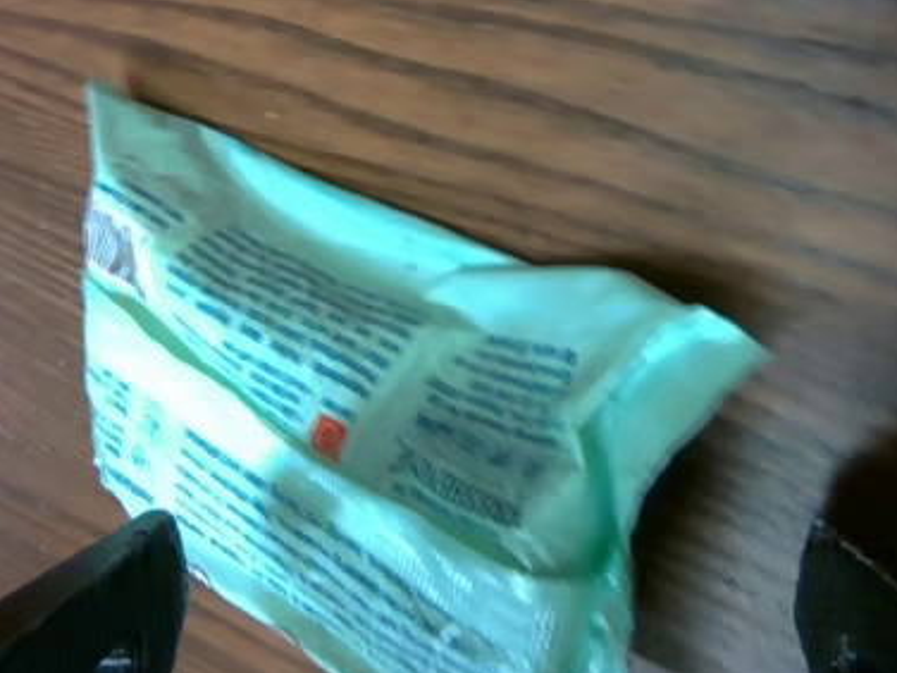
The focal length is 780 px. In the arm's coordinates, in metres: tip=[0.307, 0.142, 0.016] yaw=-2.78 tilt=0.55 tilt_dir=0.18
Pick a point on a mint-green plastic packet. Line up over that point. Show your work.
Mint-green plastic packet: pixel (401, 406)
Going straight down, the gripper lands at: (485, 557)
Gap right in the image ≈ -0.016 m
Gap up in the image ≈ 0.014 m
Image right, in the arm's axes = (cos(yaw), sin(yaw)) = (cos(-2.78), sin(-2.78)) = (-0.935, -0.354)
Image up, in the arm's axes = (-sin(yaw), cos(yaw)) = (0.354, -0.935)
Move = gap right × image right + gap up × image up = -0.016 × (-0.935, -0.354) + 0.014 × (0.354, -0.935) = (0.020, -0.007) m
Target = tip + move = (0.307, 0.142) + (0.020, -0.007) = (0.327, 0.135) m
Distance to move = √(0.020² + (-0.007)²) = 0.021 m
Already lined up (within 0.02 m)? 0.021 ≥ 0.02, so no
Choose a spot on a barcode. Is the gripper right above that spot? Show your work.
Barcode: pixel (108, 237)
Going straight down, the gripper lands at: (485, 557)
Gap right in the image ≈ -0.081 m
Gap up in the image ≈ 0.026 m
Image right, in the arm's axes = (cos(yaw), sin(yaw)) = (cos(-2.78), sin(-2.78)) = (-0.935, -0.354)
Image up, in the arm's axes = (-sin(yaw), cos(yaw)) = (0.354, -0.935)
Move = gap right × image right + gap up × image up = -0.081 × (-0.935, -0.354) + 0.026 × (0.354, -0.935) = (0.085, 0.004) m
Target = tip + move = (0.307, 0.142) + (0.085, 0.004) = (0.392, 0.146) m
Distance to move = √(0.085² + 0.004²) = 0.085 m
Lined up (within 0.02 m)? 0.085 ≥ 0.02, so no
